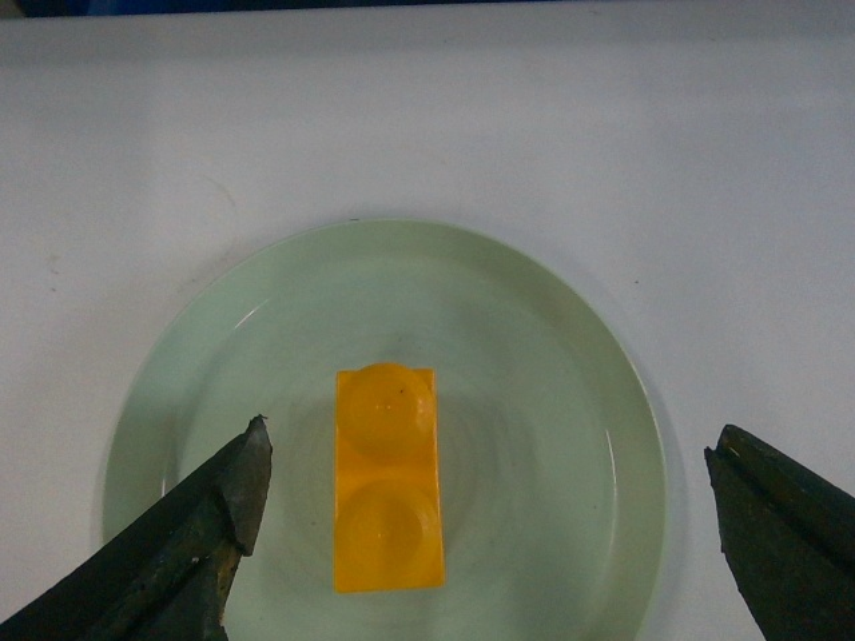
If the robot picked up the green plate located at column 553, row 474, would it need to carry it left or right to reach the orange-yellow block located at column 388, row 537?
left
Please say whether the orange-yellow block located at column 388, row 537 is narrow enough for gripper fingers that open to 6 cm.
Yes
